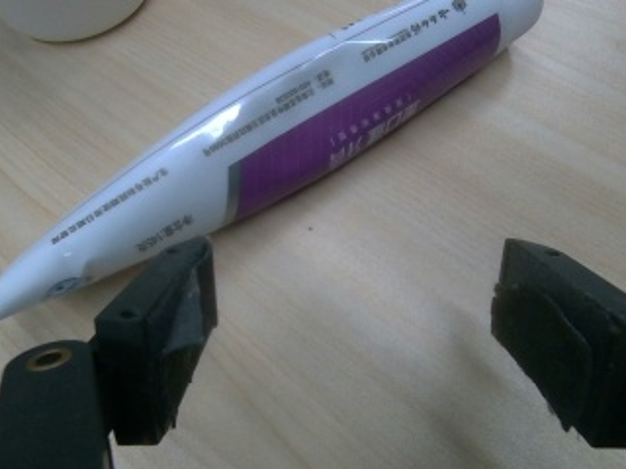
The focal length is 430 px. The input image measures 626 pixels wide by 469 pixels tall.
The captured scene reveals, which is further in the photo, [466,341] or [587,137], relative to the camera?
[587,137]

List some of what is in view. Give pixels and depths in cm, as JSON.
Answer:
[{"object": "purple label", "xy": [294, 126], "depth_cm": 12.5}]

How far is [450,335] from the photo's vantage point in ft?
0.398

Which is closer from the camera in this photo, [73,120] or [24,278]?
[24,278]

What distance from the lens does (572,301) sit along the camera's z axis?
0.071 meters

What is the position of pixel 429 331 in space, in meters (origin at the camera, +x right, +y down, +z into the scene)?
(0.034, 0.028, 0.122)

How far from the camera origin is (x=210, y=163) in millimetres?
116

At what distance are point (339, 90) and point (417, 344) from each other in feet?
0.258

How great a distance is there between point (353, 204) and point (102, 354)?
94 millimetres

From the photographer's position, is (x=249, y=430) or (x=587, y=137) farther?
(x=587, y=137)

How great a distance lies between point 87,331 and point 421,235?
0.353ft

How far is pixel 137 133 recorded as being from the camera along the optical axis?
0.161 meters

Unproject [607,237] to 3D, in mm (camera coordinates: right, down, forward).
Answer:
(91, 1, 130)

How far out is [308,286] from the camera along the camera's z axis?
0.130 meters

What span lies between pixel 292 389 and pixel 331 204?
2.35 inches

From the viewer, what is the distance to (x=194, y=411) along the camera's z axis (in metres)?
0.117

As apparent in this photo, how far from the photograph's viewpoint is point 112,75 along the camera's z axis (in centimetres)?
17.5

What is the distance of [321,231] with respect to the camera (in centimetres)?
13.8
